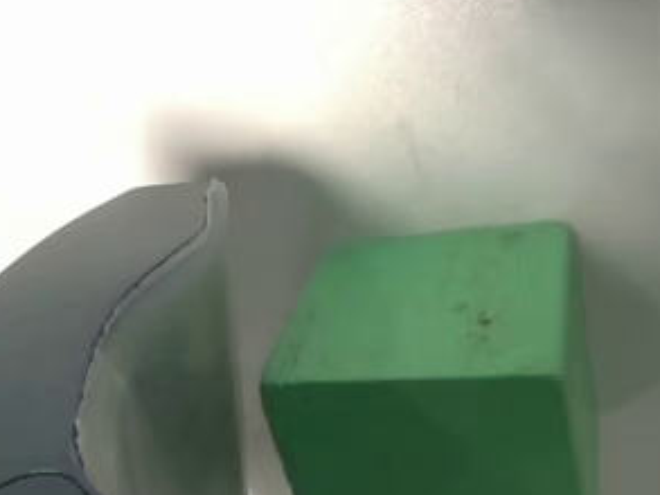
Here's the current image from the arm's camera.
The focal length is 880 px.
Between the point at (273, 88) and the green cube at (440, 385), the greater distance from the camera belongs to the point at (273, 88).
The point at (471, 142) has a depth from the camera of 13.9 centimetres.
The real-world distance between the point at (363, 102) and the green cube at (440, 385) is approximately 4.9 centimetres.
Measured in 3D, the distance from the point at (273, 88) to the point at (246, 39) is 0.9 centimetres.
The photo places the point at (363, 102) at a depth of 13.9 centimetres.
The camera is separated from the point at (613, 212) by 13.9 centimetres.
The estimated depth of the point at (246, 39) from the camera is 13.9 centimetres.
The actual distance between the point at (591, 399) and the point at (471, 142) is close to 4.4 centimetres.
